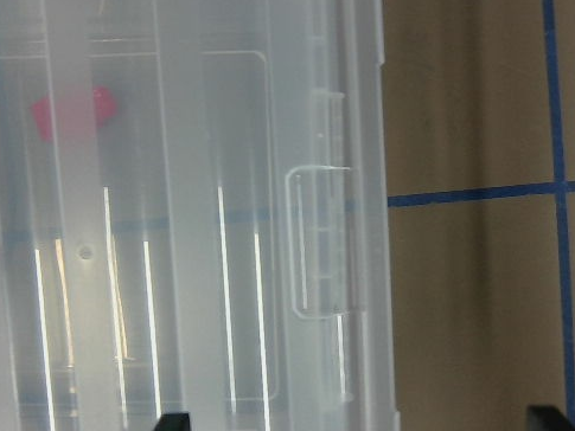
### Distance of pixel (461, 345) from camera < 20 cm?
No

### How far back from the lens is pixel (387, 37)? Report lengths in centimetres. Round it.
48

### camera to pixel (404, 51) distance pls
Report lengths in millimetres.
478

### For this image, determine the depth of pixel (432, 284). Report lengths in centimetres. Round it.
49

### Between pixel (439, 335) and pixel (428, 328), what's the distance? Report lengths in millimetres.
12

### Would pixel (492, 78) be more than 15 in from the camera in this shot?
Yes

